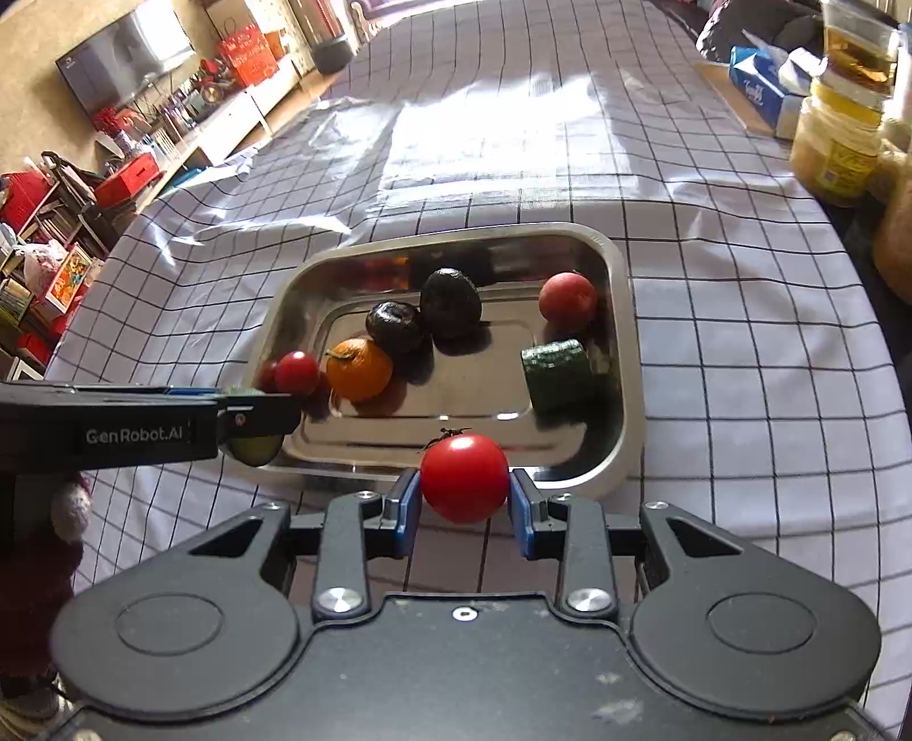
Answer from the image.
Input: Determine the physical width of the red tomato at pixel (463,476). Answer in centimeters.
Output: It's about 2.8 cm across.
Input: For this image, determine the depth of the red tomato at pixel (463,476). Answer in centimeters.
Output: I'd estimate 12.4 cm.
